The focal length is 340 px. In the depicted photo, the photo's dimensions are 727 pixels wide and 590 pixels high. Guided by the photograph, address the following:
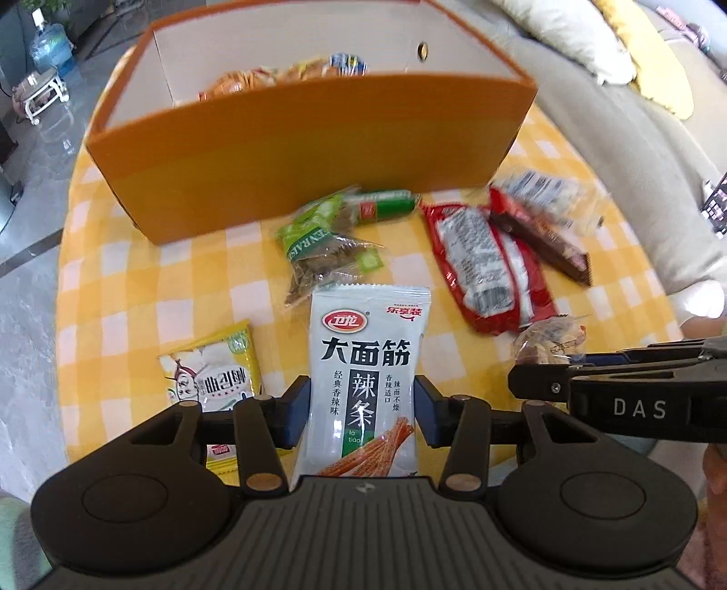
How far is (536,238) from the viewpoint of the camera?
0.751 ft

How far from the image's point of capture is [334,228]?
218 mm

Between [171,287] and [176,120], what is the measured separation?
12.0 centimetres

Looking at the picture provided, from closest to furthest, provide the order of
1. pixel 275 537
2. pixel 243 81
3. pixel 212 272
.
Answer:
pixel 275 537 < pixel 212 272 < pixel 243 81

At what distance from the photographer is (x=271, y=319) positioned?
0.214 m

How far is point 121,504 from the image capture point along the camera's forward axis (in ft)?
0.141

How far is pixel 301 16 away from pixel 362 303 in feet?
1.042

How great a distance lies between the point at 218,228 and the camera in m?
0.234

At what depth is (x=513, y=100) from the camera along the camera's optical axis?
0.187 metres

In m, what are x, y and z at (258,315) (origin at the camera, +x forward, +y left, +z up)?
(0.214, 0.069, -0.008)

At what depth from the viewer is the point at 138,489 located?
0.048 metres

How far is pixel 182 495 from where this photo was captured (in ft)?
0.165

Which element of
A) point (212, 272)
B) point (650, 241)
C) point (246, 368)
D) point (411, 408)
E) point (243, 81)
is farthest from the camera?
point (650, 241)

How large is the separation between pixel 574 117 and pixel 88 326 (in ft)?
2.351

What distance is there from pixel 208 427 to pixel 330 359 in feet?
0.226

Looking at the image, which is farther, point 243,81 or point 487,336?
point 243,81

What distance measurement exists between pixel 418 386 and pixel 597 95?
26.14 inches

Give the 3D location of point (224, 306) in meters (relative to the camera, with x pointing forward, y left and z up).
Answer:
(0.215, 0.095, -0.002)

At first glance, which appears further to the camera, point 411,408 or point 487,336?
point 487,336

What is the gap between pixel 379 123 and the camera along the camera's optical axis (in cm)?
18.7

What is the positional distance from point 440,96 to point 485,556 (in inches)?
8.50

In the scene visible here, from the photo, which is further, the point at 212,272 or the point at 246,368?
the point at 212,272

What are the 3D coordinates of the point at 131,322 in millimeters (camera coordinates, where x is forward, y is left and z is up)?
(201, 167, -14)
